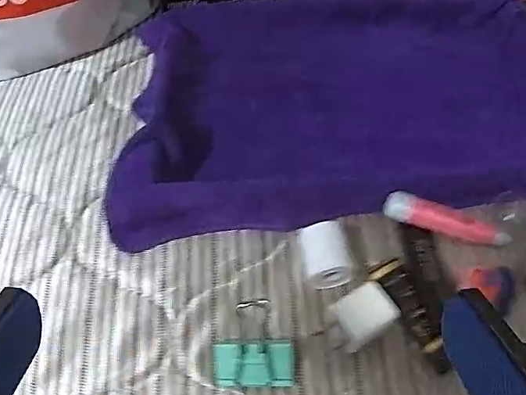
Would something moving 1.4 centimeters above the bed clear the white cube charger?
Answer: No
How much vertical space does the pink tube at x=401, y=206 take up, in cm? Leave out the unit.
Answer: 2.6
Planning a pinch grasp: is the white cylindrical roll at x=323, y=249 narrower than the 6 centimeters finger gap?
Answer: Yes
